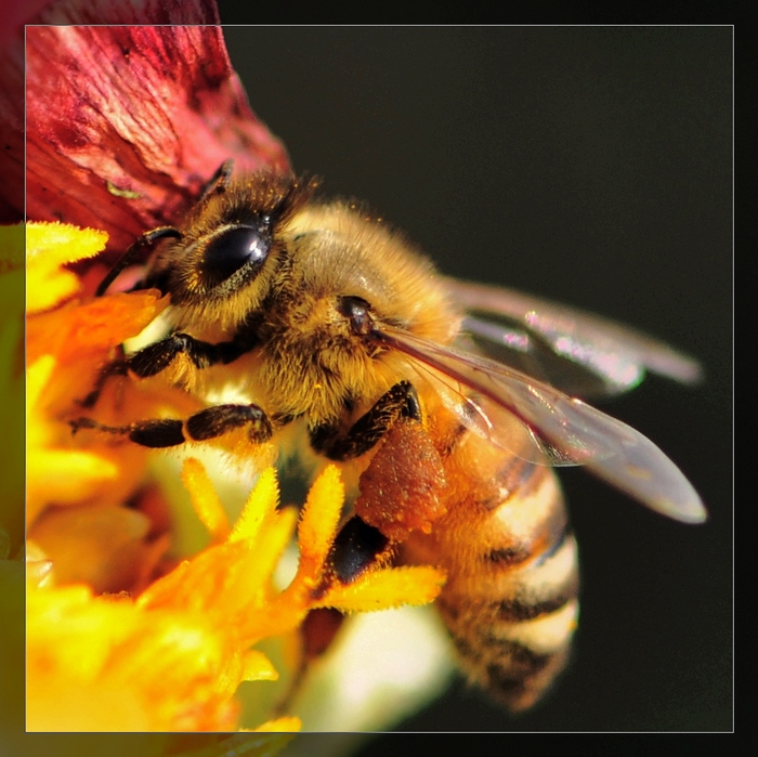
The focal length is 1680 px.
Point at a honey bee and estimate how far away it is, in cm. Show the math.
Pixel: (404, 406)
Endpoints: (157, 229), (703, 519)
Size in the image = √((703 − 157)² + (519 − 229)²) = 618 px
Real size ≈ 1.5 cm
Depth = focal length × real size / size in the image = 1680 × 1.5 / 618 = 4.1 cm
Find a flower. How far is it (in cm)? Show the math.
Pixel: (119, 498)
Endpoints: (76, 0), (217, 753)
Size in the image = √((217 − 76)² + (753 − 0)²) = 766 px
Real size ≈ 2.0 cm
Depth = focal length × real size / size in the image = 1680 × 2.0 / 766 = 4.4 cm
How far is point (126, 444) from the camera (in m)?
0.044
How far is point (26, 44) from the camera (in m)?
0.044
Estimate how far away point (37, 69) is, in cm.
4.4
